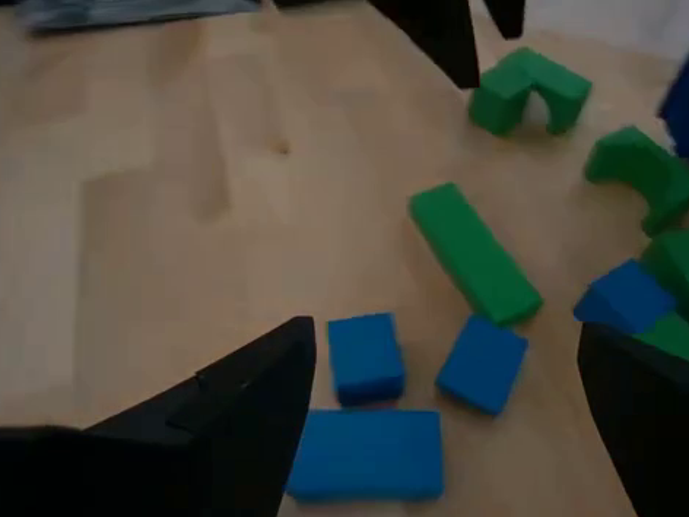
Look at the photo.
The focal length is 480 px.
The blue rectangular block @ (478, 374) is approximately 2.9 cm in width.
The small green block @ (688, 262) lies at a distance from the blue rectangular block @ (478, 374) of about 12.4 cm.
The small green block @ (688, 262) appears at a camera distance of 23.5 cm.
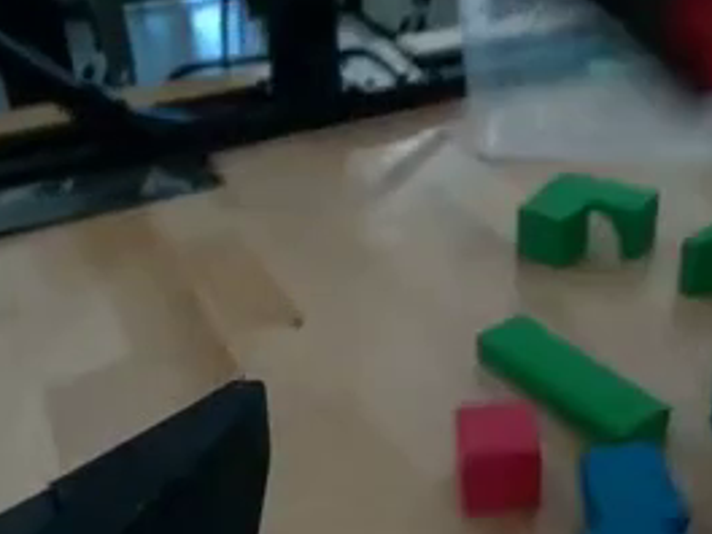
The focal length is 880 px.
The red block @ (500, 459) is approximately 3.0 cm in width.
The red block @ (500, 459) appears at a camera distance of 31.4 cm.
